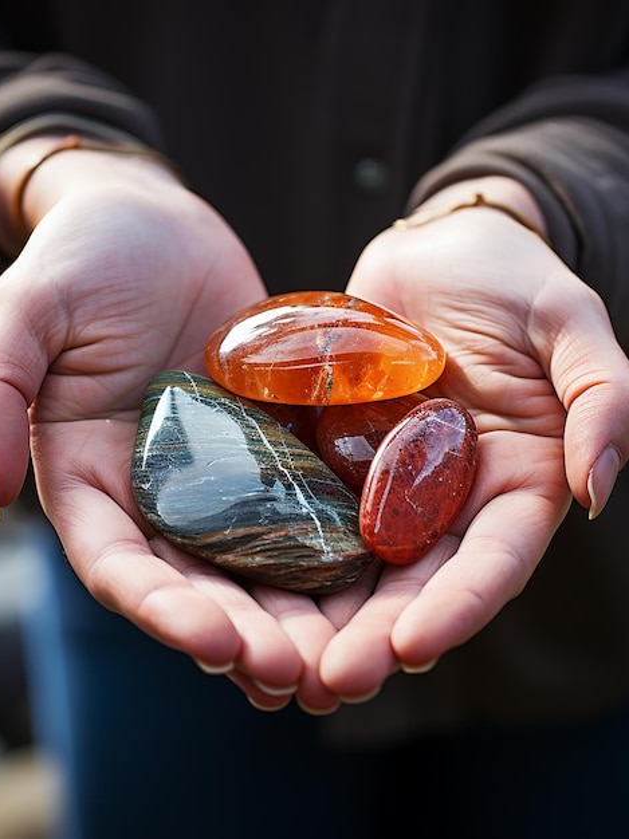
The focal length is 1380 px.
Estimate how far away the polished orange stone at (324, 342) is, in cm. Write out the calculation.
Edge pixels: (204, 353), (444, 351)
Real size ≈ 6.3 cm
Size in the image = √((444 - 204)² + (353 - 351)²) = 240 px
Depth = focal length · real size / size in the image = 1380 · 6.3 / 240 = 36.2 cm
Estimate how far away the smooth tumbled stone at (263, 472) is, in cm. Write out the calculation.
Edge pixels: (138, 424), (372, 562)
Real size ≈ 6.6 cm
Size in the image = √((372 - 138)² + (562 - 424)²) = 272 px
Depth = focal length · real size / size in the image = 1380 · 6.6 / 272 = 33.5 cm
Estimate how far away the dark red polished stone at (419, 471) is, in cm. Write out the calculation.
Edge pixels: (457, 403), (380, 558)
Real size ≈ 4.2 cm
Size in the image = √((457 - 380)² + (558 - 403)²) = 173 px
Depth = focal length · real size / size in the image = 1380 · 4.2 / 173 = 33.5 cm
